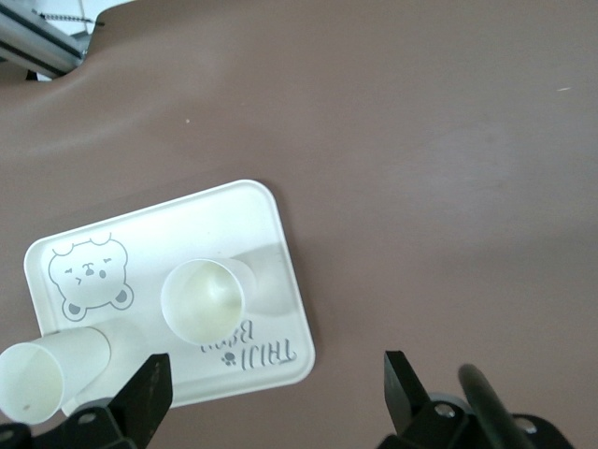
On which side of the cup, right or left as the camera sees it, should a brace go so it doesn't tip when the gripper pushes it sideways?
left

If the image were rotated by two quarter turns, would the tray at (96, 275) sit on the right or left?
right

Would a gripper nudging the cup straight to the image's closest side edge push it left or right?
left

